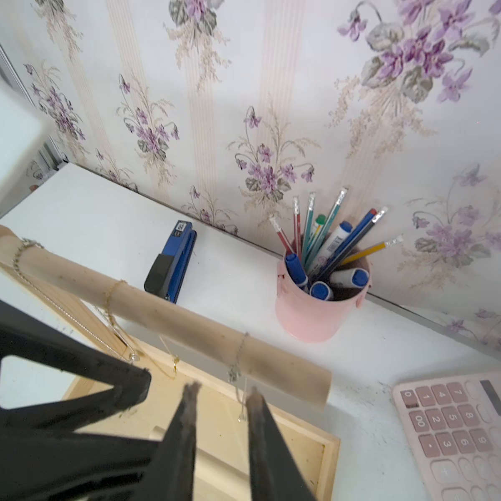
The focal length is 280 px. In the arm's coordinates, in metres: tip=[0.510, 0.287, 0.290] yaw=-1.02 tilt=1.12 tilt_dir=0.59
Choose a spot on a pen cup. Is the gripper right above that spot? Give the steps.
Pen cup: pixel (309, 317)
Spot straight below the gripper: (233, 459)
Gap right in the image ≈ 0.093 m
Gap up in the image ≈ 0.124 m
Image right, in the arm's axes = (cos(yaw), sin(yaw)) = (cos(-1.02), sin(-1.02)) = (0.523, -0.852)
Image up, in the arm's axes = (-sin(yaw), cos(yaw)) = (0.852, 0.523)
Move = gap right · image right + gap up · image up = 0.093 · (0.523, -0.852) + 0.124 · (0.852, 0.523) = (0.154, -0.014) m
Target = tip + move = (0.510, 0.287) + (0.154, -0.014) = (0.664, 0.273) m
Length of the move = √(0.154² + (-0.014)²) = 0.155 m
Lined up (within 0.02 m)? 0.155 ≥ 0.02, so no
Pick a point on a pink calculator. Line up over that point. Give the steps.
Pink calculator: pixel (496, 442)
Spot straight below the gripper: (233, 459)
Gap right in the image ≈ 0.273 m
Gap up in the image ≈ 0.014 m
Image right, in the arm's axes = (cos(yaw), sin(yaw)) = (cos(-1.02), sin(-1.02)) = (0.523, -0.852)
Image up, in the arm's axes = (-sin(yaw), cos(yaw)) = (0.852, 0.523)
Move = gap right · image right + gap up · image up = 0.273 · (0.523, -0.852) + 0.014 · (0.852, 0.523) = (0.155, -0.225) m
Target = tip + move = (0.510, 0.287) + (0.155, -0.225) = (0.665, 0.062) m
Length of the move = √(0.155² + (-0.225)²) = 0.273 m
Lined up already (within 0.02 m)? 0.273 ≥ 0.02, so no
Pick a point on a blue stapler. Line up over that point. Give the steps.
Blue stapler: pixel (168, 272)
Spot straight below the gripper: (233, 459)
Gap right in the image ≈ -0.086 m
Gap up in the image ≈ 0.198 m
Image right, in the arm's axes = (cos(yaw), sin(yaw)) = (cos(-1.02), sin(-1.02)) = (0.523, -0.852)
Image up, in the arm's axes = (-sin(yaw), cos(yaw)) = (0.852, 0.523)
Move = gap right · image right + gap up · image up = -0.086 · (0.523, -0.852) + 0.198 · (0.852, 0.523) = (0.124, 0.177) m
Target = tip + move = (0.510, 0.287) + (0.124, 0.177) = (0.634, 0.464) m
Length of the move = √(0.124² + 0.177²) = 0.216 m
Lined up already (within 0.02 m)? 0.216 ≥ 0.02, so no
